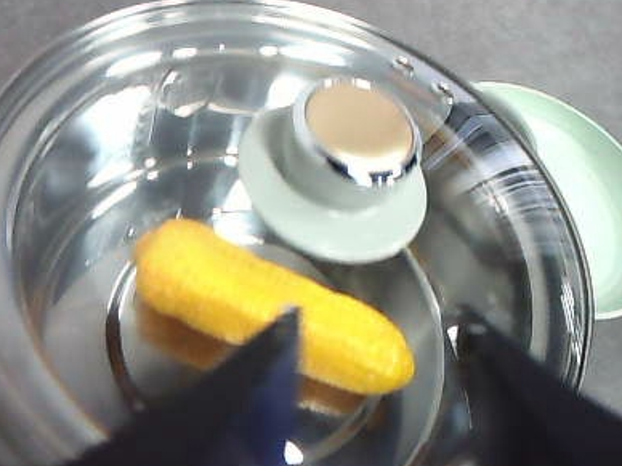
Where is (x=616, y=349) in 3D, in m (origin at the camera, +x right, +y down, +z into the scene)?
(0.199, 0.077, 0.466)

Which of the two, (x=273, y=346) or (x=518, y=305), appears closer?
(x=273, y=346)

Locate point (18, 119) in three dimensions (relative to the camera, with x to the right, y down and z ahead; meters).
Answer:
(-0.105, -0.042, 0.274)

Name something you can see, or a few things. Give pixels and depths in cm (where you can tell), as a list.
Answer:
- plate [605, 212]: 53.1 cm
- corn [273, 301]

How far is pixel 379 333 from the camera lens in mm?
312

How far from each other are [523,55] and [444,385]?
378mm

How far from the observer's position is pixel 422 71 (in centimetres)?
33.9

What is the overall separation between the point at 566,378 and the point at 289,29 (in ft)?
0.64

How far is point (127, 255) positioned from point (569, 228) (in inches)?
7.70

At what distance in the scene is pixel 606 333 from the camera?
47.1cm

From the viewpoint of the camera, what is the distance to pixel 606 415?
3.49 inches

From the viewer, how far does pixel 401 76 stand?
0.34 m

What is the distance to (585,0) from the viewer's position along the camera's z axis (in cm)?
69.9

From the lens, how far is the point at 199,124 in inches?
13.48

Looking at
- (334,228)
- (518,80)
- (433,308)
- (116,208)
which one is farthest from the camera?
(518,80)

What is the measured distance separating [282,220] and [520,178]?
5.25 inches

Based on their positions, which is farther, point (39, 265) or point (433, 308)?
point (433, 308)

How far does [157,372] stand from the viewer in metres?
0.31
